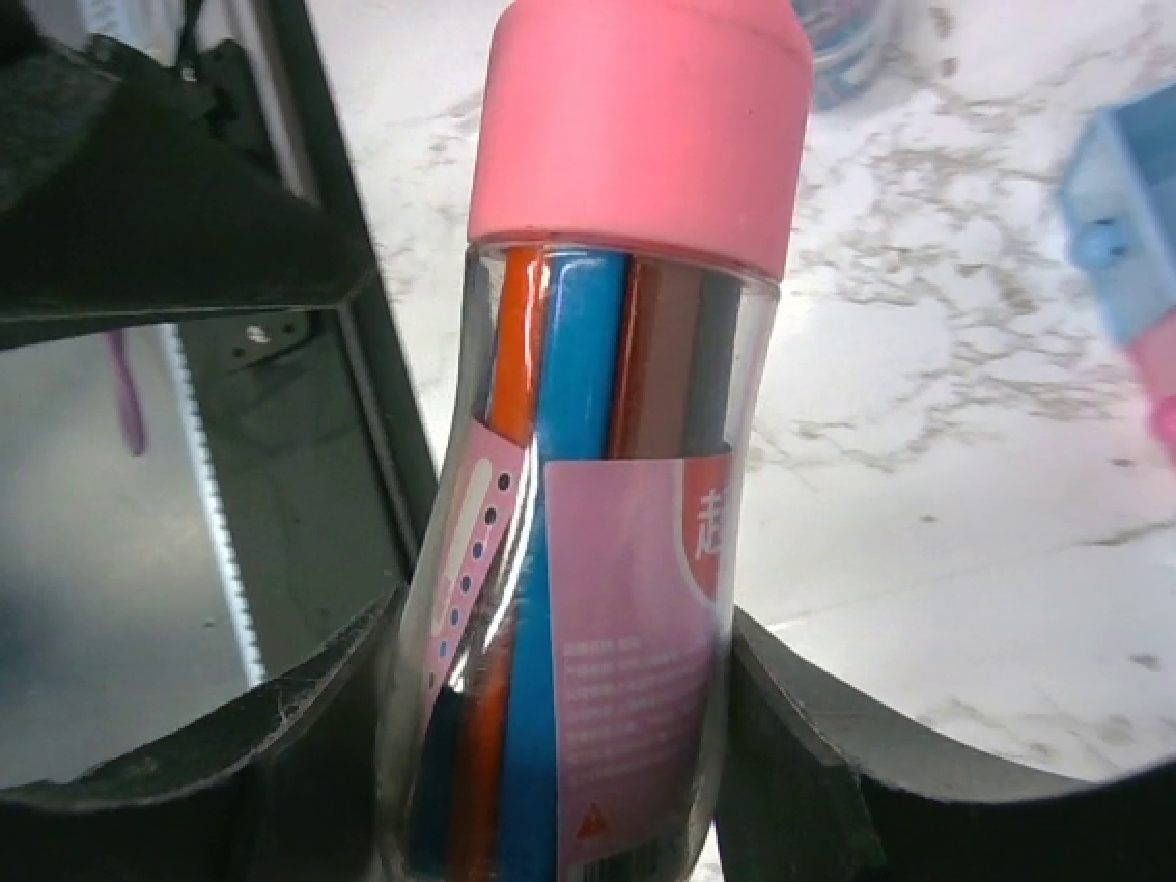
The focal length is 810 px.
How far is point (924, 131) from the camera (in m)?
0.366
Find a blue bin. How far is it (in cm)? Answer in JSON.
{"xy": [1131, 171], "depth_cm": 27.3}
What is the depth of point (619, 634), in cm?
9.5
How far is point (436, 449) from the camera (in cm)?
46.0
